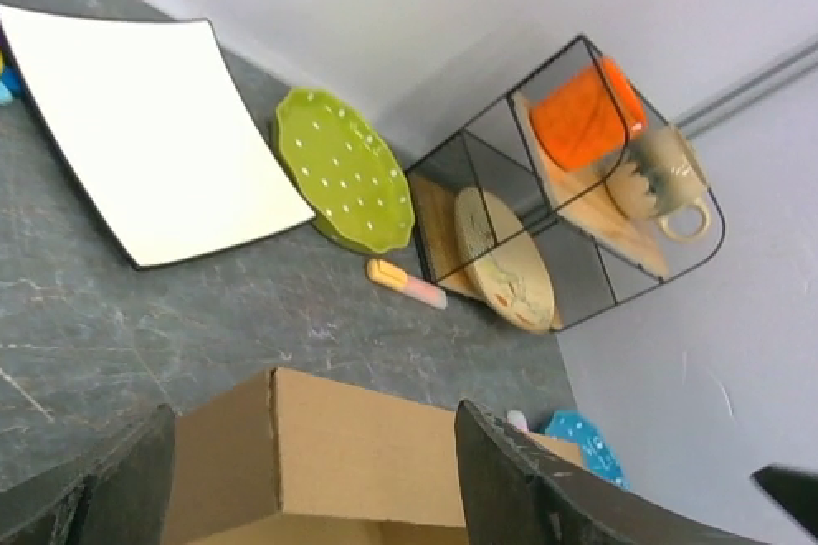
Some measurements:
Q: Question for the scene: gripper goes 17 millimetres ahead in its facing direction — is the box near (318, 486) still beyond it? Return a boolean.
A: True
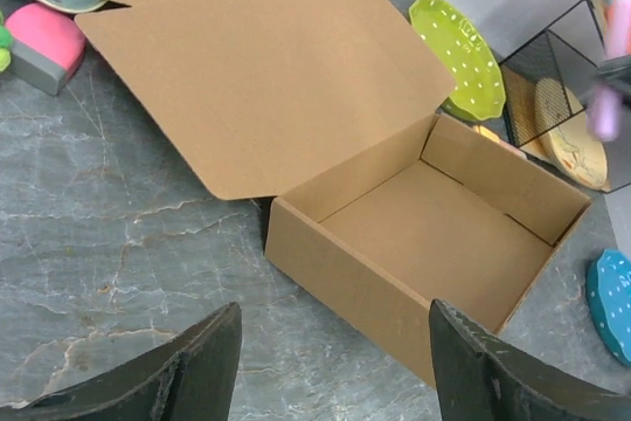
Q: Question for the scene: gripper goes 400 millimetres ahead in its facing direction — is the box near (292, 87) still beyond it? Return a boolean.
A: False
